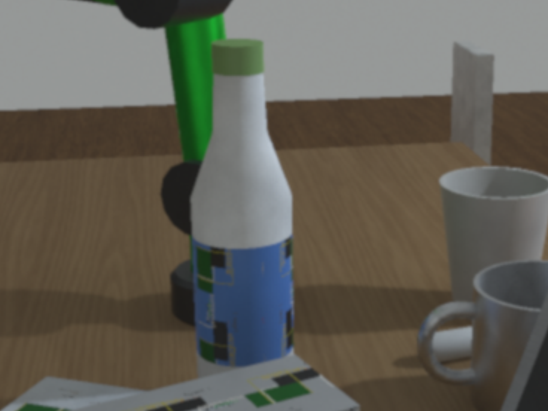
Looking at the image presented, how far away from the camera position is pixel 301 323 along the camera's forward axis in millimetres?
834

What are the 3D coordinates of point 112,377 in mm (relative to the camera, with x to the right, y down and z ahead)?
(-106, 114, 759)

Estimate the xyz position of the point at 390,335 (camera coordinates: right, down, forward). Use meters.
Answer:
(0.085, 0.095, 0.807)

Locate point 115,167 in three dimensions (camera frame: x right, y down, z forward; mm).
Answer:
(-176, -43, 1271)

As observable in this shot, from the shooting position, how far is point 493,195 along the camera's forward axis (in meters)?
0.86

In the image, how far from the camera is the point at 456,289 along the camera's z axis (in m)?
0.83

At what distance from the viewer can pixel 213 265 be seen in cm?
66.0

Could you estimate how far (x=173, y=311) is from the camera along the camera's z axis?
847 millimetres

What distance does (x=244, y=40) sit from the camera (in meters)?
0.65

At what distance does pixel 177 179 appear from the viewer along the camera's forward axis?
811 millimetres

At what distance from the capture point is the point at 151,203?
1.14m

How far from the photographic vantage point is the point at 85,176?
4.060 feet
